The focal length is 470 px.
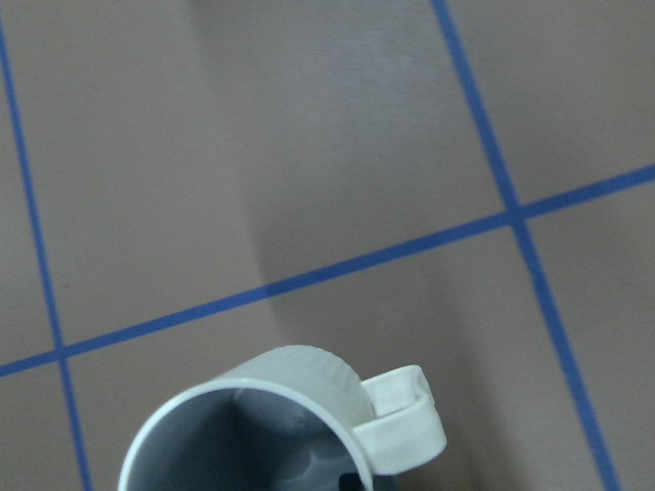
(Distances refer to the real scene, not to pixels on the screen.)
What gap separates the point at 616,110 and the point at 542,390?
0.643 ft

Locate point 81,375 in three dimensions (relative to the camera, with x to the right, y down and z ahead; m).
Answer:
(-0.218, 0.116, 0.417)

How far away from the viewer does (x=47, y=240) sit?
43.6 cm

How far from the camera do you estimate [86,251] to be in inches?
16.69

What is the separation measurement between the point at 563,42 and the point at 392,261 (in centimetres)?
19.5

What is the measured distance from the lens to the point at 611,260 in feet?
1.033

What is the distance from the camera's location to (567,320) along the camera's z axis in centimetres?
32.0

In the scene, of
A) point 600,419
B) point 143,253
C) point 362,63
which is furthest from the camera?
point 143,253

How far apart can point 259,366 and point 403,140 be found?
215 mm

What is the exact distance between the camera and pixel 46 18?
1.487ft

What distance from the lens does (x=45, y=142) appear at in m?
0.444

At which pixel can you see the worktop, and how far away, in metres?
[308,134], 0.376 metres

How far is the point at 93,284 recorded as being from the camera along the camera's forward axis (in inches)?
16.51

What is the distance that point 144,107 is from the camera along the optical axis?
41.7cm

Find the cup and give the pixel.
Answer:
(247,441)

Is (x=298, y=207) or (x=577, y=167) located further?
(x=298, y=207)

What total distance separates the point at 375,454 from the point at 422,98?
269 mm

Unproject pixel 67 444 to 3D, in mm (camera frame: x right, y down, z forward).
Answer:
(-231, 177, 416)

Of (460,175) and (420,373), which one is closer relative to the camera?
(420,373)
